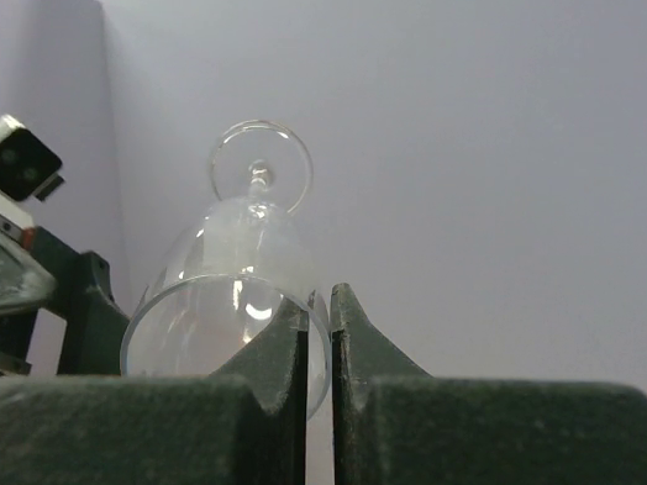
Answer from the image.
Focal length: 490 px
What's the depth to point (114, 435)? Reply in plain English. -> The camera is separated from point (114, 435) by 3.3 centimeters.
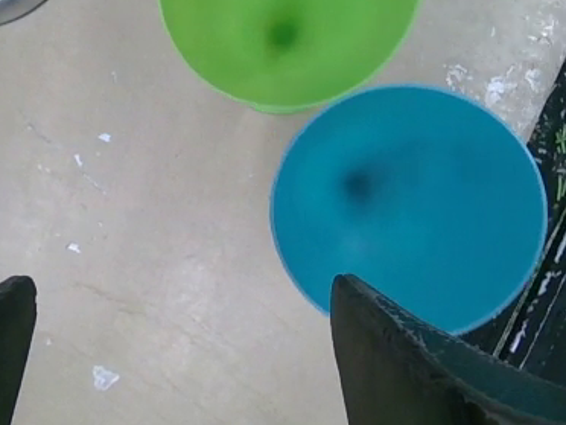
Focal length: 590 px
What's the depth to point (441, 360)? Reply in plain English. -> The camera is separated from point (441, 360) by 9.6 centimeters.
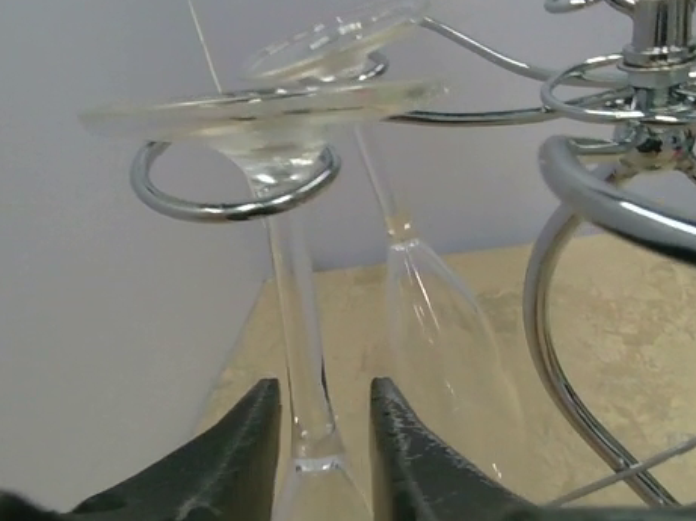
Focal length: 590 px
What's the depth to point (296, 30)? Reply in plain English. -> The camera is separated from point (296, 30) by 71.3 centimeters.
